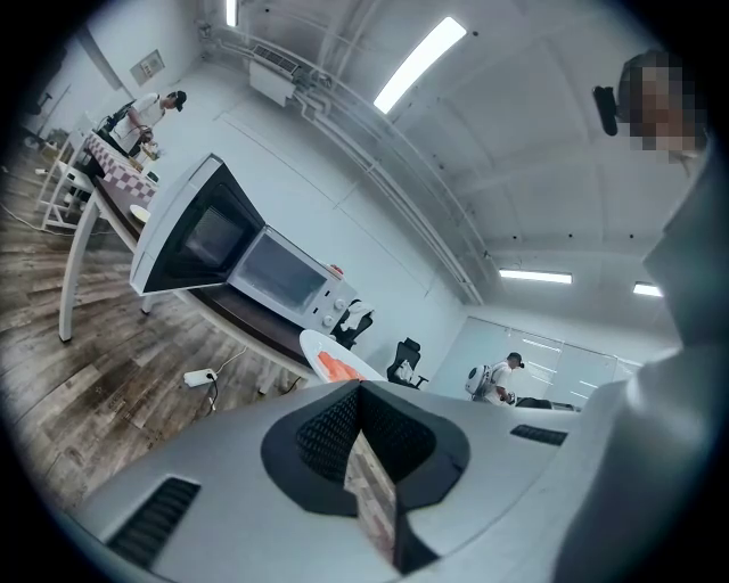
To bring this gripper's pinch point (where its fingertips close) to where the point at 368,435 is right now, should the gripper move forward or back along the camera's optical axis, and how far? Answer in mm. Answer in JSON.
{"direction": "back", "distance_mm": 24}

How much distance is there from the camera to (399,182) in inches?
102.22

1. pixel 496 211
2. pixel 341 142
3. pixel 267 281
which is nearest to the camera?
pixel 267 281

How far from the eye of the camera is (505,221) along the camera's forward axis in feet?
8.52

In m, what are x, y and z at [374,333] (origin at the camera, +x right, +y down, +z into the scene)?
(0.190, 0.792, 3.106)

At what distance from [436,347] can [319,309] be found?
386.4cm

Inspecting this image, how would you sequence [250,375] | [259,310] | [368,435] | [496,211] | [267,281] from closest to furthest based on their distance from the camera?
[368,435]
[259,310]
[267,281]
[250,375]
[496,211]

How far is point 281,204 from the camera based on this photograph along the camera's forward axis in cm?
222.9

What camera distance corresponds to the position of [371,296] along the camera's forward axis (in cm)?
302.1

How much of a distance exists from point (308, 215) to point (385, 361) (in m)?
2.97

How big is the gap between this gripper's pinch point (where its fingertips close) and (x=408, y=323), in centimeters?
346.0

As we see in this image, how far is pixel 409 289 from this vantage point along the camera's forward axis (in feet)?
10.91

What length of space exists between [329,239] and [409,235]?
1551 mm

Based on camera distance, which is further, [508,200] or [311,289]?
[508,200]

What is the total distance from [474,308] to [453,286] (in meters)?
0.82

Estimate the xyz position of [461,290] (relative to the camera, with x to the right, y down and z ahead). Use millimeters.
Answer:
(2454, 19, 3970)

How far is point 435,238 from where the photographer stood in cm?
280.0

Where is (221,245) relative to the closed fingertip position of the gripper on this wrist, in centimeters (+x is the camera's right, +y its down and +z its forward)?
(-36.1, -16.5, 23.9)

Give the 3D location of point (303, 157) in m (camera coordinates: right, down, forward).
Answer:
(-0.944, -2.083, 2.226)

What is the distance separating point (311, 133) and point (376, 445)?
3506mm

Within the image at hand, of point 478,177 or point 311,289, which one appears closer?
point 311,289

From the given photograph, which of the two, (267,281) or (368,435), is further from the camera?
(267,281)

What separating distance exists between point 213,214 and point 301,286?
1.995 ft

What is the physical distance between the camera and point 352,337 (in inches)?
86.80

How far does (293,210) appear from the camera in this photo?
2311mm

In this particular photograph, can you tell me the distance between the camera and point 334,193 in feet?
8.25

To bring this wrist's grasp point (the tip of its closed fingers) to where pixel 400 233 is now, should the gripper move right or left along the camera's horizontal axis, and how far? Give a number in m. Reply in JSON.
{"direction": "right", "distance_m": 0.674}
